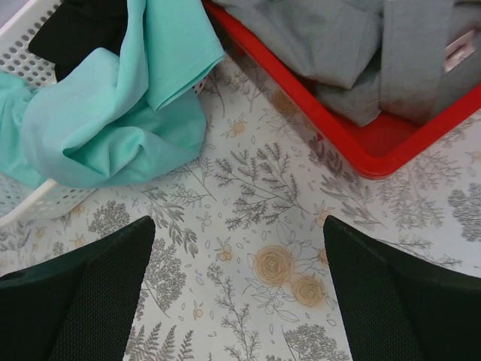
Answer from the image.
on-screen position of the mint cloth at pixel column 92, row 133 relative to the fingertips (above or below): Above.
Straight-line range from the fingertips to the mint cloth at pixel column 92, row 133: 0.132 m.
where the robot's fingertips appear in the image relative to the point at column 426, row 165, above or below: Below.
